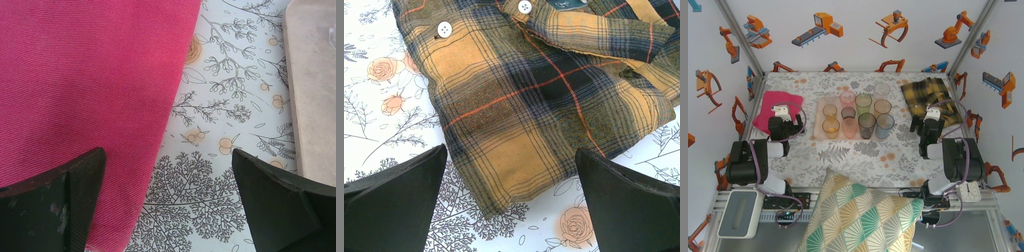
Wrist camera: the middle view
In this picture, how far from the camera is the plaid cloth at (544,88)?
156 millimeters
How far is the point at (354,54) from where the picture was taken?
196 millimeters
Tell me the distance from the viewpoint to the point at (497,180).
148 millimeters
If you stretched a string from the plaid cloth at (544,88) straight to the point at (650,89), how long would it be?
97 millimeters
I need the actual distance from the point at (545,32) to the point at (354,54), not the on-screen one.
181 millimeters
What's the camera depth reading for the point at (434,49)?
165 millimeters
